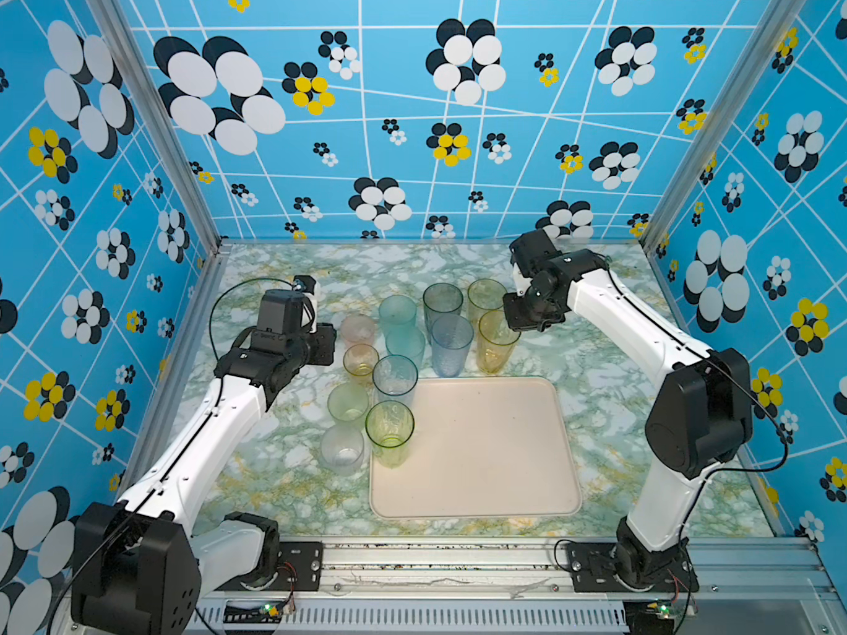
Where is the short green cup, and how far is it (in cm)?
(348, 401), 93.5 cm
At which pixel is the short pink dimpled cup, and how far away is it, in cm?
(356, 328), 101.4 cm
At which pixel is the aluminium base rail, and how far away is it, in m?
(475, 588), 0.742 m
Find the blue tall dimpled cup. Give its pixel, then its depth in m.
(450, 332), 0.945 m
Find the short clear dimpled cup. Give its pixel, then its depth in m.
(341, 449), 0.876 m
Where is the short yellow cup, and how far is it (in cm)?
(360, 360), 97.3 cm
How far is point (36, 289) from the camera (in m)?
0.680
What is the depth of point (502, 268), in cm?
117.0
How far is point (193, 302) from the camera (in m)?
1.166
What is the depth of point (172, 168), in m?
1.048
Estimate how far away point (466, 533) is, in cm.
78.9
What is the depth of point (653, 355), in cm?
52.2
